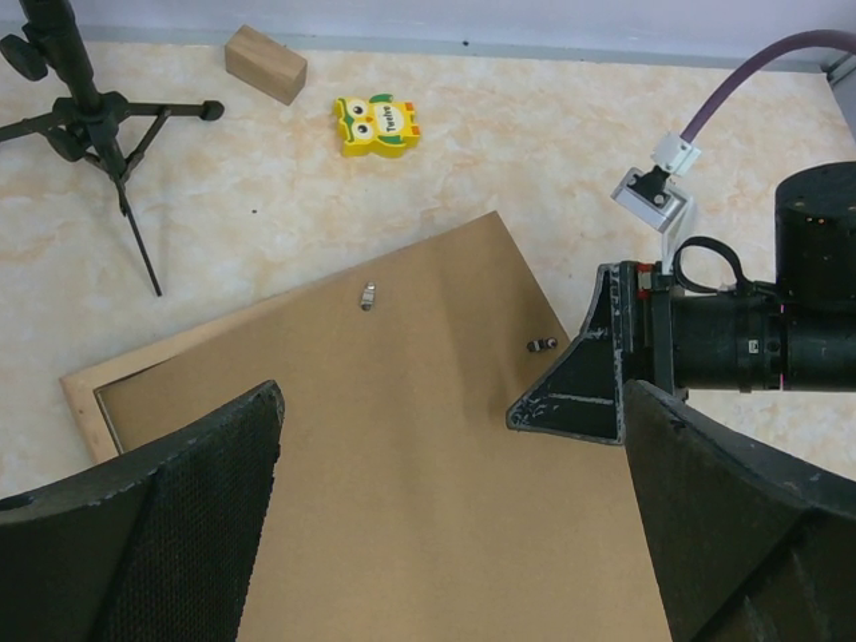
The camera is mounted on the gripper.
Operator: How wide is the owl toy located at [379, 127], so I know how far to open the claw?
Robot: 67 millimetres
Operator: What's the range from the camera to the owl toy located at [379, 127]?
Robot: 498 millimetres
